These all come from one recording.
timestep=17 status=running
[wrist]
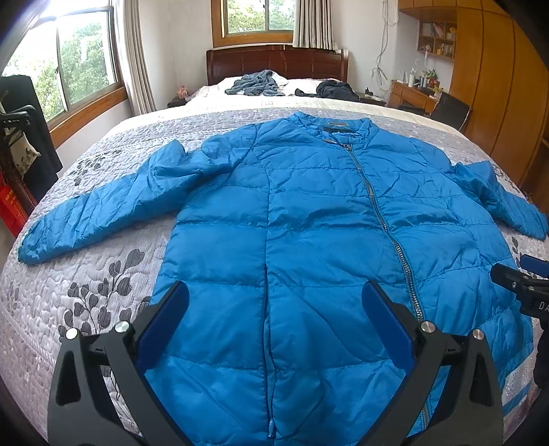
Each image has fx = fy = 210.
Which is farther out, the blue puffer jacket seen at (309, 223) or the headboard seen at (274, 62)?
the headboard
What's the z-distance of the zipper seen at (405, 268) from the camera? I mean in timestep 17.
6.6 inches
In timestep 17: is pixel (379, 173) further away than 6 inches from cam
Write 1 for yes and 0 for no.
1
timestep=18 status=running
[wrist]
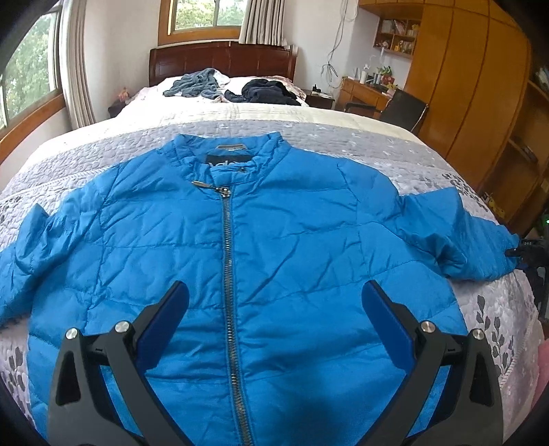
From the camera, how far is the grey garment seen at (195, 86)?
60.8 inches
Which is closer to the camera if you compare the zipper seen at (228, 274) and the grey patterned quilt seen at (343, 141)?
the zipper
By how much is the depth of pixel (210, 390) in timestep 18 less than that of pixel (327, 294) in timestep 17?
1.8 inches
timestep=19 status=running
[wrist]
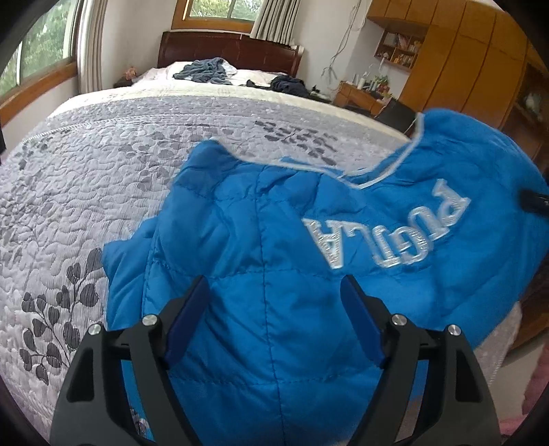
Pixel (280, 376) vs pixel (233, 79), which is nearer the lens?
pixel (280, 376)
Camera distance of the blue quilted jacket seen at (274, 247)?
5.8 inches
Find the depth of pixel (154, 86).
19.4 inches
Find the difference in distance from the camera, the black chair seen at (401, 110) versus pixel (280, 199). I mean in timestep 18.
45.4 inches
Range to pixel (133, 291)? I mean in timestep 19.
4.2 inches
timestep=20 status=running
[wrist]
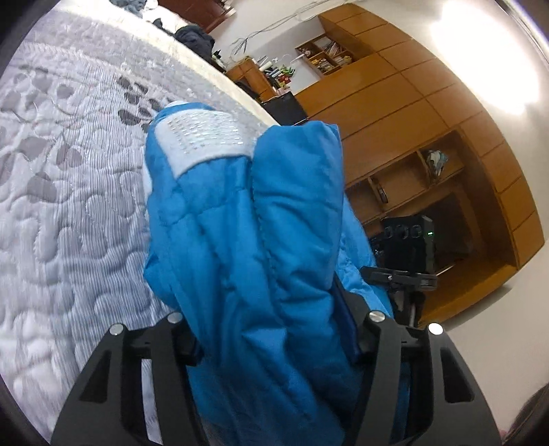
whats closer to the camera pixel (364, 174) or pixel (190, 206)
pixel (190, 206)
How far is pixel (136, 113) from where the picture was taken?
5.6 inches
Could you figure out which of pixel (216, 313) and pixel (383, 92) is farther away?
pixel (383, 92)
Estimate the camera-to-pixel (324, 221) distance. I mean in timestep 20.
3.1 inches
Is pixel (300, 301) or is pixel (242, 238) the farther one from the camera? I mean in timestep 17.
pixel (242, 238)
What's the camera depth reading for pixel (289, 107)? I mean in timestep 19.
20.5 inches
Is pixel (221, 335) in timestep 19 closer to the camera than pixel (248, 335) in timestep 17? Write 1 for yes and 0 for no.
1
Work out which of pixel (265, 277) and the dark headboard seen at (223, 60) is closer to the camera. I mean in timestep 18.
pixel (265, 277)
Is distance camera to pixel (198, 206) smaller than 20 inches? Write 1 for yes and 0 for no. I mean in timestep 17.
1
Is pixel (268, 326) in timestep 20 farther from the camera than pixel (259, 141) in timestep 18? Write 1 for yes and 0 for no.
0
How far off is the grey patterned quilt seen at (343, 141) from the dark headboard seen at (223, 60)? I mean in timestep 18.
94.0 inches
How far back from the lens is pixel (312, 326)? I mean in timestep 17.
5.5 inches
